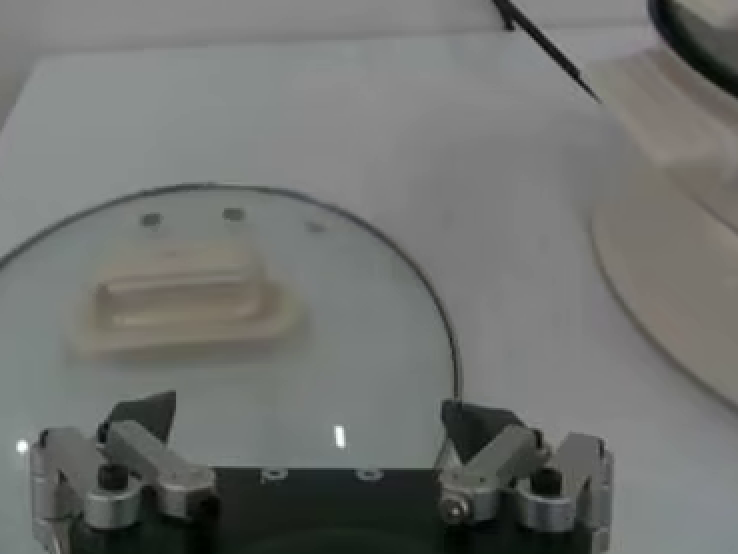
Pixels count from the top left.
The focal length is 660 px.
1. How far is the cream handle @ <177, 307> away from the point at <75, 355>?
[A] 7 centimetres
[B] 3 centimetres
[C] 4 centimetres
A
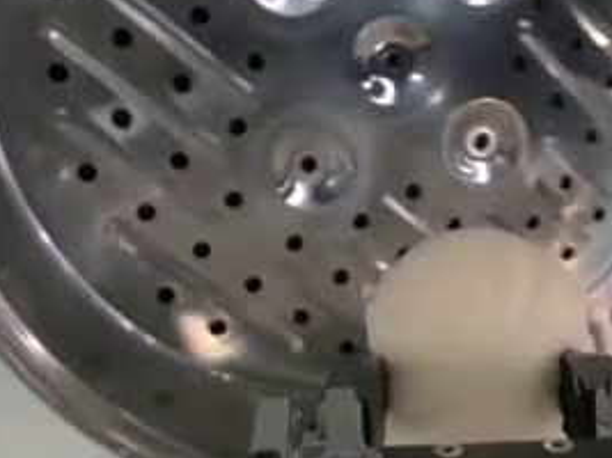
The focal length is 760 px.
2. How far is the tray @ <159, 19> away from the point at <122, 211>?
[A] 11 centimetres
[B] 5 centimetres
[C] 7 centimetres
C
